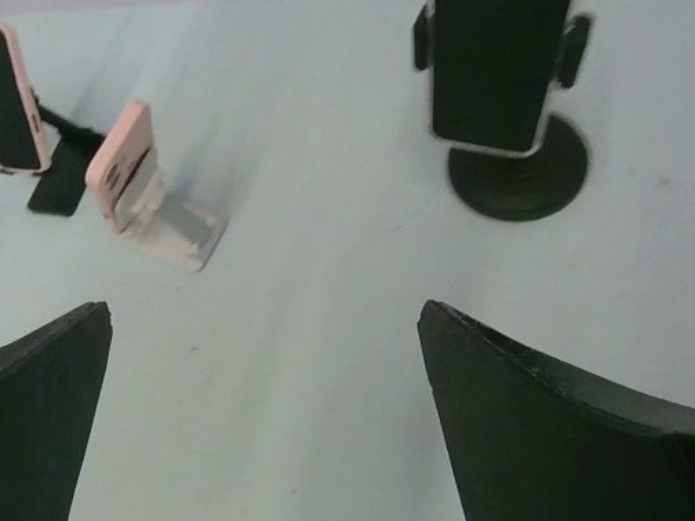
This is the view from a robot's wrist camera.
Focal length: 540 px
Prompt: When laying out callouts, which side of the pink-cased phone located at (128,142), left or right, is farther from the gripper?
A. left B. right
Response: A. left

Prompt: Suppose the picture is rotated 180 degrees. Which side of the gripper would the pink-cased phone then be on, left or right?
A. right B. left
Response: A. right

